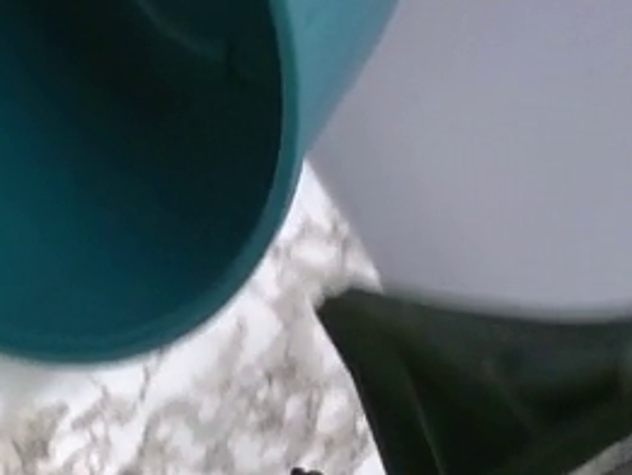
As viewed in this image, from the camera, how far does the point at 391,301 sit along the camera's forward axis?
0.29 meters

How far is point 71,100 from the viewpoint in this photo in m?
0.46

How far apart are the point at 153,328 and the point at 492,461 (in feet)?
0.48

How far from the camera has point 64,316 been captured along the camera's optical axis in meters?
0.38

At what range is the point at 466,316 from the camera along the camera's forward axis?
0.28 m

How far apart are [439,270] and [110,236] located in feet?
1.24

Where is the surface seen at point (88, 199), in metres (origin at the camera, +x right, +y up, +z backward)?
(-0.104, 0.017, -0.429)

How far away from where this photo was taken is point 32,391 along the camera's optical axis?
1.439 ft

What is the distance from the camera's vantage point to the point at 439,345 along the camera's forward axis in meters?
0.27

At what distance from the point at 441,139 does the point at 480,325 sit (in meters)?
0.44

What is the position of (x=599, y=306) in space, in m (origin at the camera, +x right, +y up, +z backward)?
(0.195, -0.051, -0.703)

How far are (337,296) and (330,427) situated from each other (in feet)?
1.03

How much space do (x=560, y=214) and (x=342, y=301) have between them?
0.42 m

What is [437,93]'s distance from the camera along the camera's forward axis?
0.69 metres

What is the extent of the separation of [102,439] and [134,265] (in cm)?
11.6

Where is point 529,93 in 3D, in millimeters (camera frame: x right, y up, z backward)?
(135, 91, -663)

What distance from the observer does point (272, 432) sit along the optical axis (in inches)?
21.78

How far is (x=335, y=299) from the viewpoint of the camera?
0.977ft
